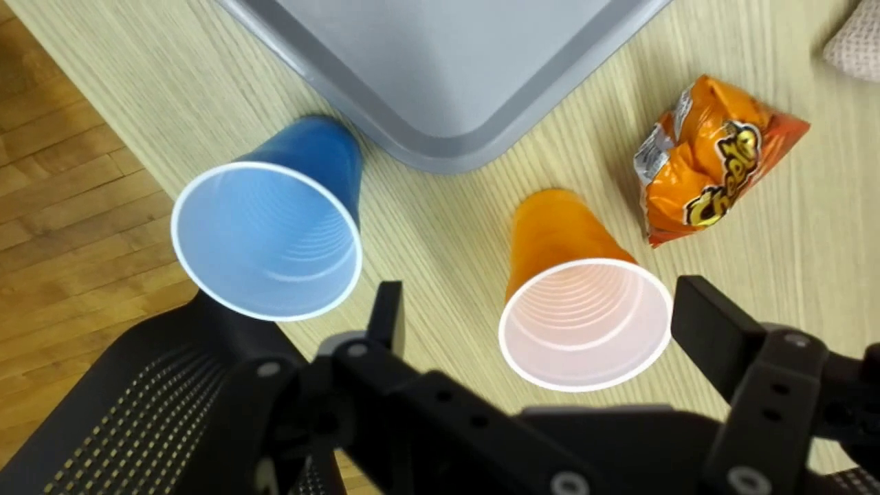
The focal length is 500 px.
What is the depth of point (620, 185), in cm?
35.4
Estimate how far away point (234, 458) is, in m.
0.081
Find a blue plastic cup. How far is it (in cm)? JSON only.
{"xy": [264, 217], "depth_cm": 30.2}
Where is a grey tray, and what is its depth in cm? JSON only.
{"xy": [444, 73], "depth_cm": 31.4}
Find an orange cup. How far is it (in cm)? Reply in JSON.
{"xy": [585, 334], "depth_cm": 31.8}
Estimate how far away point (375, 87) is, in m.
0.319
